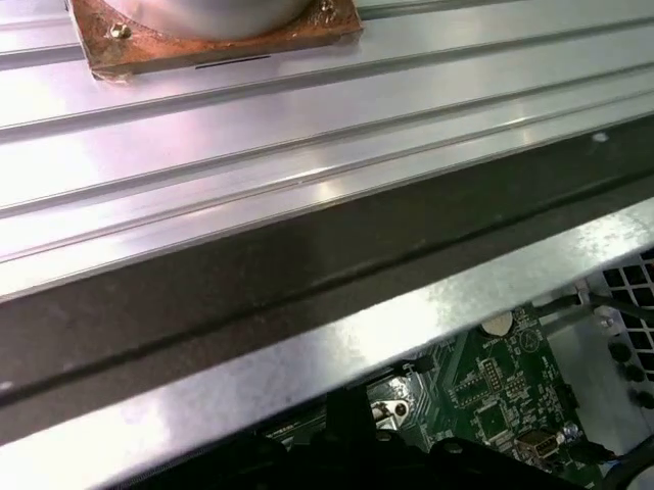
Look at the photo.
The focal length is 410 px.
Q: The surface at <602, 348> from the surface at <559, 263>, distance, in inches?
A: roughly 9.8 inches
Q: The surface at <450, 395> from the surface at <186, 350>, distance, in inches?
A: roughly 7.5 inches
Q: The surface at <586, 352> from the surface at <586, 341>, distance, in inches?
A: roughly 0.3 inches
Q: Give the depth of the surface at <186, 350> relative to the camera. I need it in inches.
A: The camera is 1.5 inches from the surface at <186, 350>.
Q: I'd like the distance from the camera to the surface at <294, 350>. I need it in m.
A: Maybe 0.041 metres.
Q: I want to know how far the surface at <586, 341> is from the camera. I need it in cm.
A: 24.6 centimetres.
